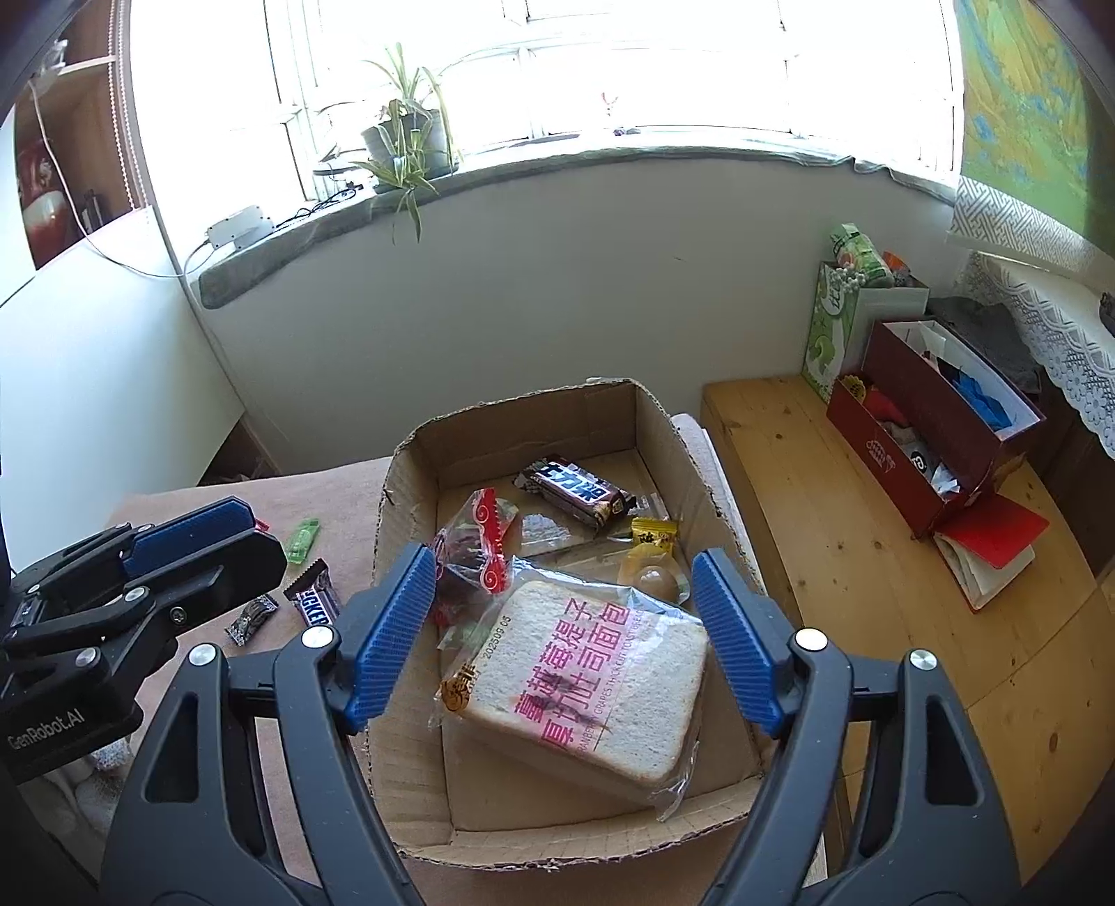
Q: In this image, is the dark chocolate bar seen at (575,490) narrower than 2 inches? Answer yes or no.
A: yes
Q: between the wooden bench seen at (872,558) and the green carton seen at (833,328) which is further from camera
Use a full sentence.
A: Between the green carton seen at (833,328) and the wooden bench seen at (872,558), the one that lies farther from the camera is the green carton.
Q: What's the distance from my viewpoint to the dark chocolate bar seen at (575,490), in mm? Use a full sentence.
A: The dark chocolate bar seen at (575,490) is at a depth of 266 millimetres.
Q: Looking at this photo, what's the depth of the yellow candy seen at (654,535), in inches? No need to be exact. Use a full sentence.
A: The depth of the yellow candy seen at (654,535) is 10 inches.
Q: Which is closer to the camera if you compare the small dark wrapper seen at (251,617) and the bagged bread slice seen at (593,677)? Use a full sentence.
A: Of the small dark wrapper seen at (251,617) and the bagged bread slice seen at (593,677), the camera is closer to the bagged bread slice.
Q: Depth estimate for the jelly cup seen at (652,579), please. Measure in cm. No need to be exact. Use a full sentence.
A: Along the camera's viewing axis, the jelly cup seen at (652,579) is 22 centimetres out.
